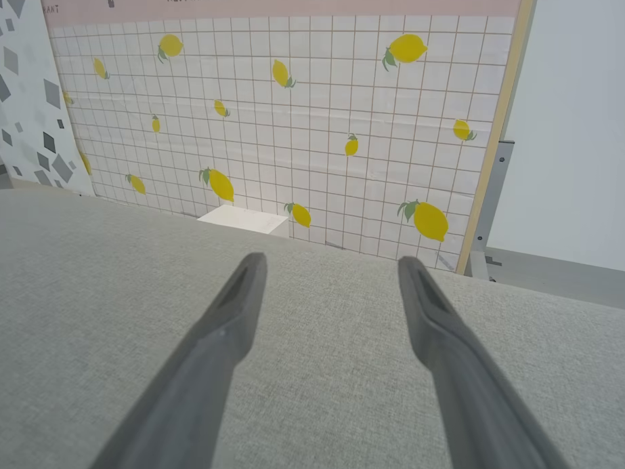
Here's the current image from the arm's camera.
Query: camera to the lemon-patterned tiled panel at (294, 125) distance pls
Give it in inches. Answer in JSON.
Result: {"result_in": 31.8}
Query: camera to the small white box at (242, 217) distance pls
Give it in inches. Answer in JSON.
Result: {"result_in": 36.5}
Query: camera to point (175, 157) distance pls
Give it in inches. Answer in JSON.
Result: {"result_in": 39.0}
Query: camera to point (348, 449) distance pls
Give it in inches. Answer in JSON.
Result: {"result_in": 6.2}
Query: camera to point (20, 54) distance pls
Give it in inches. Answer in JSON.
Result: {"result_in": 41.8}
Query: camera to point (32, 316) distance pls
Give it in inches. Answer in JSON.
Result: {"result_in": 9.1}
